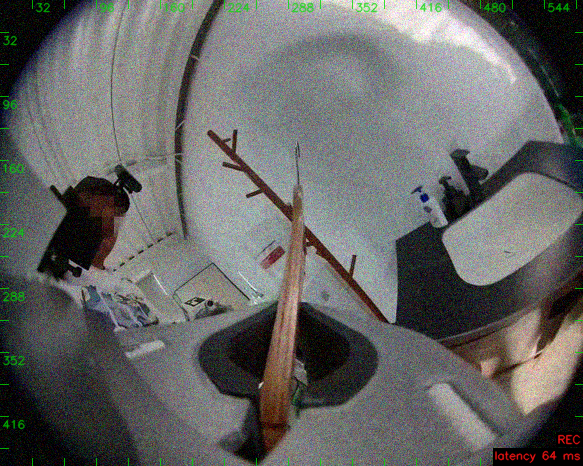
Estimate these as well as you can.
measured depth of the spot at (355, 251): 70.6cm
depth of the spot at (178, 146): 118.0cm
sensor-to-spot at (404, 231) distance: 51.5cm
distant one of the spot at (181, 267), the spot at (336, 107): the spot at (181, 267)
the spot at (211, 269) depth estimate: 237.7cm
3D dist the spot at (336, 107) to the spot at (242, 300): 273.8cm
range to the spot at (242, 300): 226.2cm
